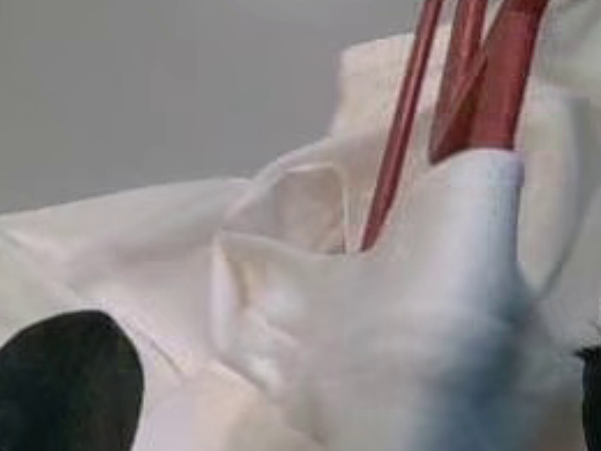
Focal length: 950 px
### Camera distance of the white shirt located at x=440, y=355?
9 centimeters.

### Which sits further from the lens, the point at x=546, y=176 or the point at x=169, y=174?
The point at x=169, y=174.

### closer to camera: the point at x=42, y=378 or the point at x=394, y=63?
The point at x=42, y=378.

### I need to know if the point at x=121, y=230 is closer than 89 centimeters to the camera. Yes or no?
Yes.

